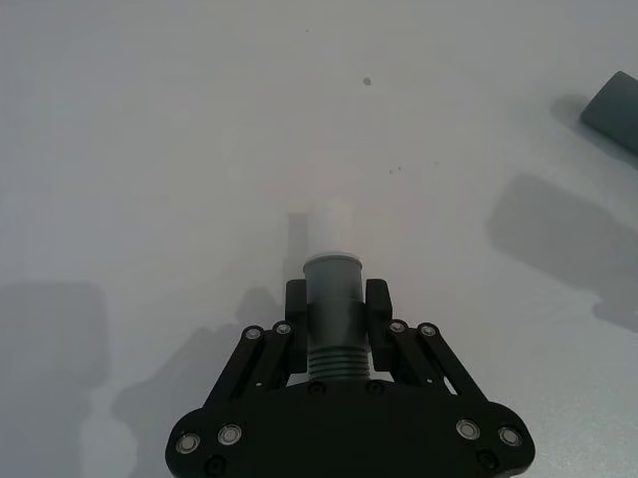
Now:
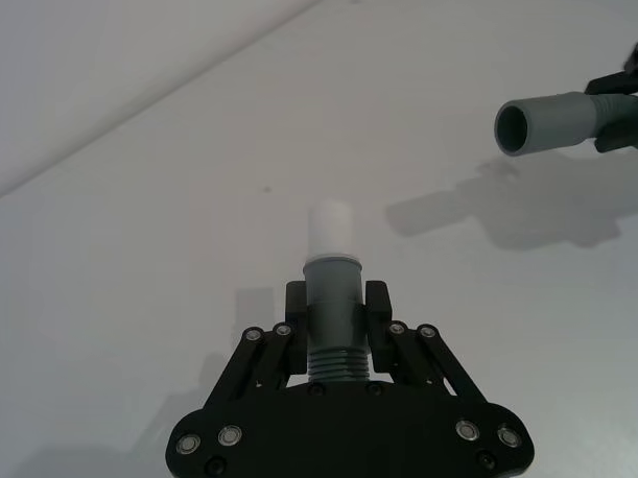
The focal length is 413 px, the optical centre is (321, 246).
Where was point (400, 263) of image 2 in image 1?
[532, 226]
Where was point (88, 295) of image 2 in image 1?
[124, 148]
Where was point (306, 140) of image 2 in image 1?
[438, 38]
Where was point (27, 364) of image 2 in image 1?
[33, 209]
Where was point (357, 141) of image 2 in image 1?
[504, 58]
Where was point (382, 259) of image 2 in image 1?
[510, 214]
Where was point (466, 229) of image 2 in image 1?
[627, 208]
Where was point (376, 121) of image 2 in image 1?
[534, 40]
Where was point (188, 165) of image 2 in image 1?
[282, 26]
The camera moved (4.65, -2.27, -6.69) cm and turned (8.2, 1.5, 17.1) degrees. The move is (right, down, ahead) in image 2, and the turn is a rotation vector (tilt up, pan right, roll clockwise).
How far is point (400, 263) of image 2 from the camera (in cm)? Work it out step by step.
In image 1: (532, 226)
Lens distortion: small
Corrected for the turn = (532, 226) rotated by (-8.2, -1.5, -17.1) degrees = (511, 226)
Disparity in x = 511 - 400 = 111 px
Pixels from centre = 511 - 321 = 190 px
Depth = (focal length × move right - pixels from centre × move ahead) / disparity = (413 × 4.65 - 190 × (-6.69)) / 111 = (1920.45 - (-1271.1)) / 111 = 3191.55 / 111 = 28.8 cm
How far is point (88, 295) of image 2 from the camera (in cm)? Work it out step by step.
In image 1: (124, 148)
Lens distortion: small
Corrected for the turn = (124, 148) rotated by (-8.2, -1.5, -17.1) degrees = (102, 270)
Disparity in y = 270 - 295 = -25 px
Pixels from centre = 270 - 246 = 24 px
Depth = (focal length × move down - pixels from centre × move ahead) / disparity = (413 × (-2.27) - 24 × (-6.69)) / (-25) = (-937.51 - (-160.56)) / (-25) = -776.95 / (-25) = 31.1 cm
